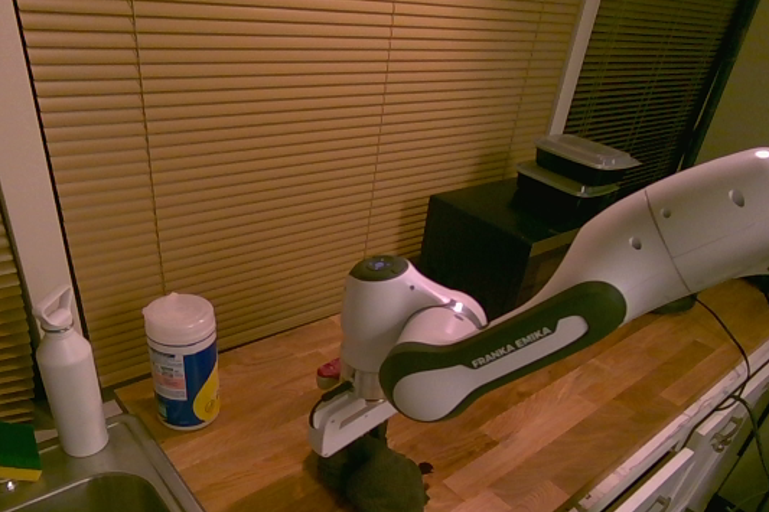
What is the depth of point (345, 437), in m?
0.775
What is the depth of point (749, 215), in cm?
47.4
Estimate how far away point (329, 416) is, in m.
0.733
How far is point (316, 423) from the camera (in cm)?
74.1
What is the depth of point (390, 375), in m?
0.616
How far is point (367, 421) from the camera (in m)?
0.792
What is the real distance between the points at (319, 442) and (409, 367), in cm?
21.3
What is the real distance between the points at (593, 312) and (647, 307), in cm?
6.0
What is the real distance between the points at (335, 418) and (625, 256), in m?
0.384
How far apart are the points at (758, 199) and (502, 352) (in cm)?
23.9
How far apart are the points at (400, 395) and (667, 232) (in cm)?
28.9
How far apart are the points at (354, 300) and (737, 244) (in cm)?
37.2
